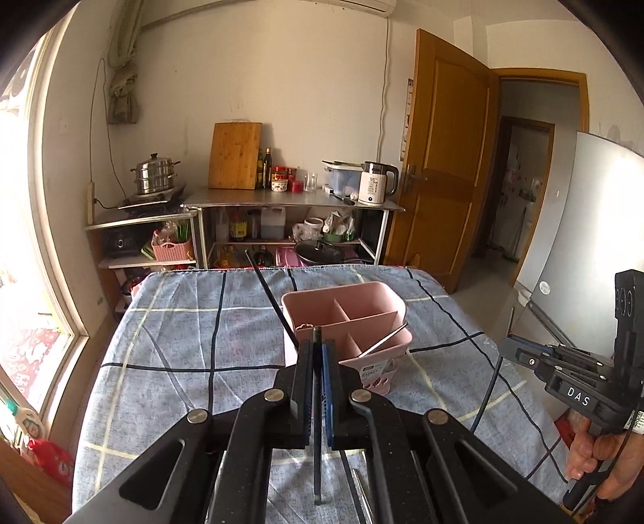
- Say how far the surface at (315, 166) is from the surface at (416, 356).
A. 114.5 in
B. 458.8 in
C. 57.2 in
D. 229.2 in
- C
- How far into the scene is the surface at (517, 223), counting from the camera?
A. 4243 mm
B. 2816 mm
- B
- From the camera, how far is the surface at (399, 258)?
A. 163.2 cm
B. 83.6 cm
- A
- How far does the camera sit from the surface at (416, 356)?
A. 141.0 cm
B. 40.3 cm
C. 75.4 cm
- B
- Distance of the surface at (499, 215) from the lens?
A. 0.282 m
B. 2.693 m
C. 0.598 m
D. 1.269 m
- B
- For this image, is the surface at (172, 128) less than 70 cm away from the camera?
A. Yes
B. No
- B
